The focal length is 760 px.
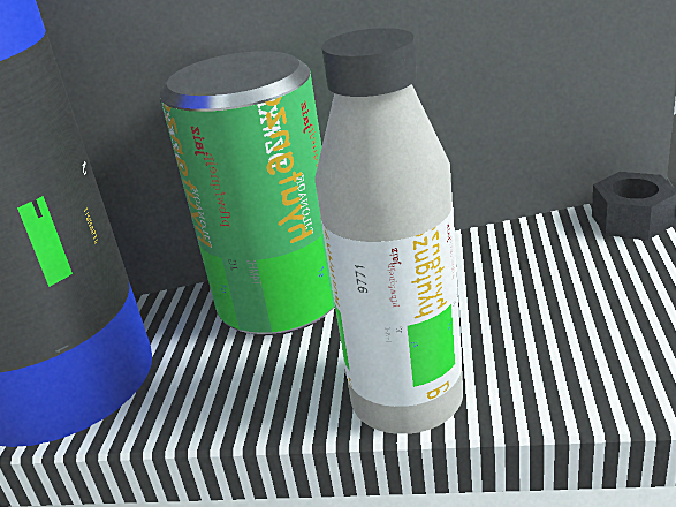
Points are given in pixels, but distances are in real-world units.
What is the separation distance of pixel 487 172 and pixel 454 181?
1.9 cm

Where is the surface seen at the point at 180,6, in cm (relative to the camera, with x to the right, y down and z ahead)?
(-7.1, -11.2, 34.9)

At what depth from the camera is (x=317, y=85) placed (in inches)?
14.86

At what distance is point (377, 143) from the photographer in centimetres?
24.5

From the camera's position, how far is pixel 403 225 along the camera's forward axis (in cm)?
25.3

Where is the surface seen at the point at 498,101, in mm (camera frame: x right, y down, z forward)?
(85, -80, 398)

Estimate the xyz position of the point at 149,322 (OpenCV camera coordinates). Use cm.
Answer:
(-9.7, 3.5, 39.5)

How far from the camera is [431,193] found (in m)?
0.253

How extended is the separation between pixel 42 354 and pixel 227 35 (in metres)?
0.165

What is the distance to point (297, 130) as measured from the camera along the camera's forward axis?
325mm

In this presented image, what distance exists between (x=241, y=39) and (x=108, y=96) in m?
0.068

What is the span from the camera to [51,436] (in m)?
0.326

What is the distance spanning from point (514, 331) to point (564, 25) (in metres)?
0.160

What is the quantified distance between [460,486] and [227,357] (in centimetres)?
12.4

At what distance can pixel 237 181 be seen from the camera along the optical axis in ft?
1.061

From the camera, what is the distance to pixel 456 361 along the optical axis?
11.74 inches

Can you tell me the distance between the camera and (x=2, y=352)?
0.302 meters
